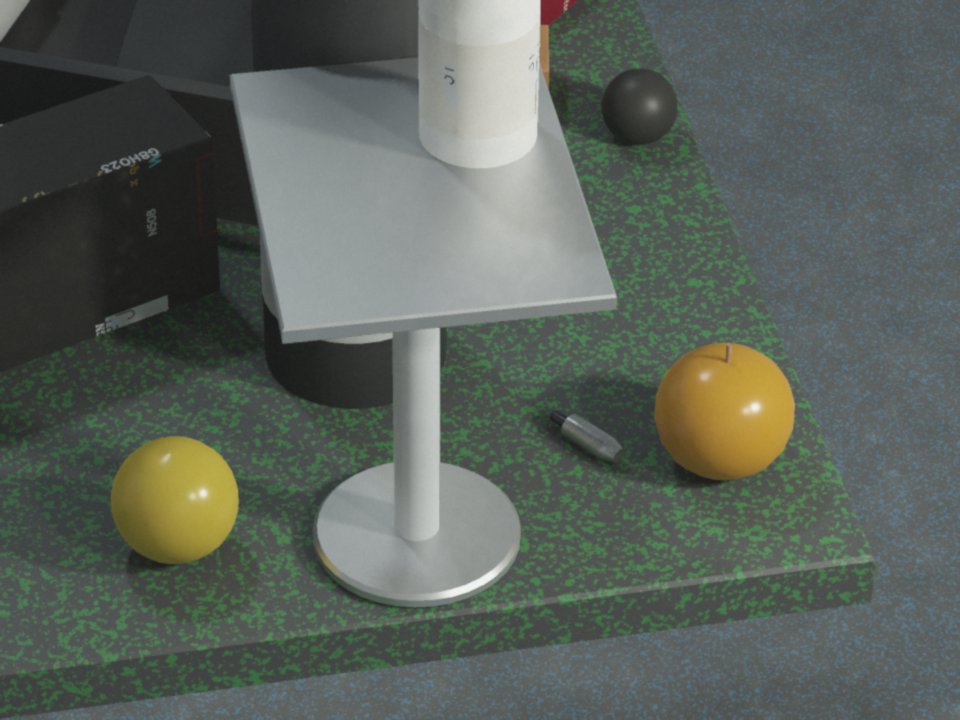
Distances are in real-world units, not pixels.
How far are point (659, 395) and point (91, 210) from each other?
0.283 metres

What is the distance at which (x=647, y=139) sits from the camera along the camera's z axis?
69.48 inches

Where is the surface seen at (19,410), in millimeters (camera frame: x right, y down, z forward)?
(-218, 24, 1610)

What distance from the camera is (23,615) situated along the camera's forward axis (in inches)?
59.11

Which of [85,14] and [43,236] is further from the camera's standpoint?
[85,14]

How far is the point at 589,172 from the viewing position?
176.1 cm

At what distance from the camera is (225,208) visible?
5.651 ft

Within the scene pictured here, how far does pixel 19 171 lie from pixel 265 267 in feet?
0.409

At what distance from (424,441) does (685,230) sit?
0.283 meters

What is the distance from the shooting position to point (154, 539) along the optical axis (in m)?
1.497

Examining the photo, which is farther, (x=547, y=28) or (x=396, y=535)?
(x=547, y=28)

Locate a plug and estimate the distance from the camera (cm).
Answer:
[589,437], 158.2 cm

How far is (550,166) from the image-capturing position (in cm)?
142.2

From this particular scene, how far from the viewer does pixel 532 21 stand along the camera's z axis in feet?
4.560

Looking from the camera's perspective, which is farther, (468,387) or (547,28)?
(547,28)

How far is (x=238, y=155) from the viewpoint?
1699 millimetres

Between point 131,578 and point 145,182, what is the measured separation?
0.205 meters

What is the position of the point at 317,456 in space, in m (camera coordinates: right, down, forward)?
(-0.076, 0.045, 1.586)
